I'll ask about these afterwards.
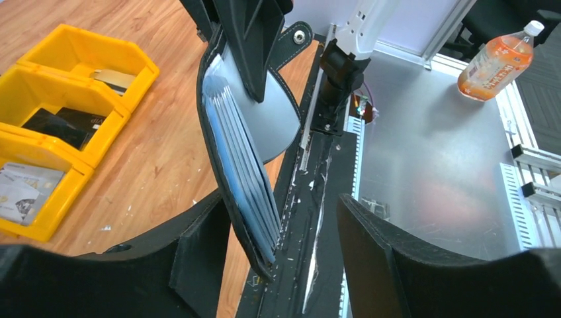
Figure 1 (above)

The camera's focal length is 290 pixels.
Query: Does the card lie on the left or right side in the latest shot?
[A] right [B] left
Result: B
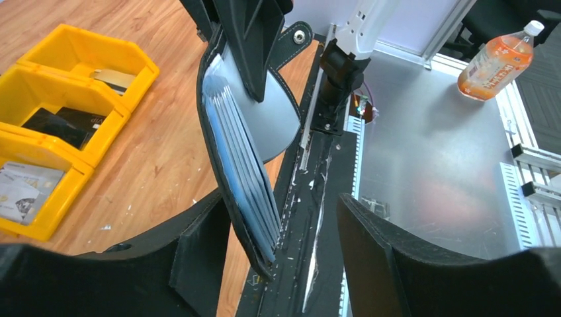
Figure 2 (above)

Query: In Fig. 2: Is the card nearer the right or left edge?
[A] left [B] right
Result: A
